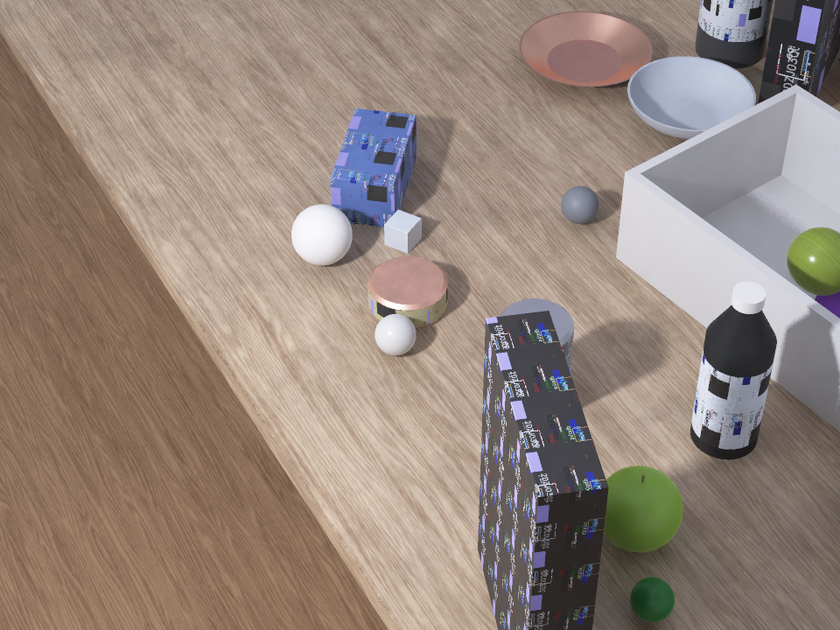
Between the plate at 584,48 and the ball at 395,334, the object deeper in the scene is the plate.
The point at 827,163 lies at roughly 1.9 meters from the camera.
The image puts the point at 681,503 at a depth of 1.5 meters.
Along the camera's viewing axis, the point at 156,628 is 2.3 meters out.
